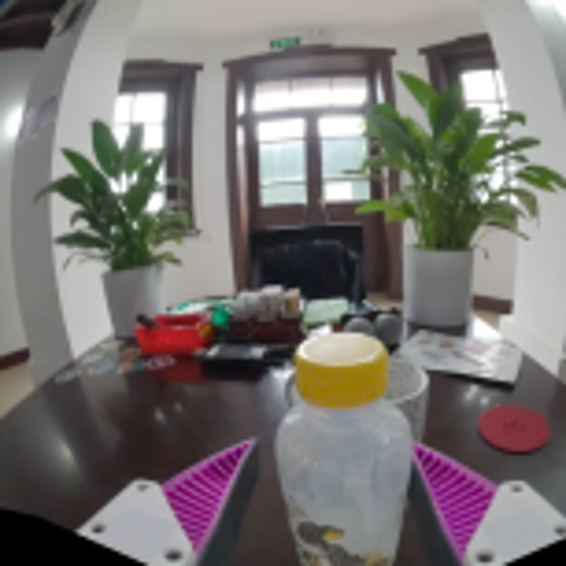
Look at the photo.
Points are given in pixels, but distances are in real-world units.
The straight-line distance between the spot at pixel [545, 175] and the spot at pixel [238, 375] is twenty-eight inches.
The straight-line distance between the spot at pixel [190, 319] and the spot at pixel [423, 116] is one hundred thirty-five inches.
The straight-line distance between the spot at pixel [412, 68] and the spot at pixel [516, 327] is one hundred twenty-three inches.
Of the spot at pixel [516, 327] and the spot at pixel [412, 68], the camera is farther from the spot at pixel [412, 68].
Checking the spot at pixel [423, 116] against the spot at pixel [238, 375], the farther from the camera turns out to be the spot at pixel [423, 116].
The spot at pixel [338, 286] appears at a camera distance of forty-one inches.
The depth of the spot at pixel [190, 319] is twenty-five inches.
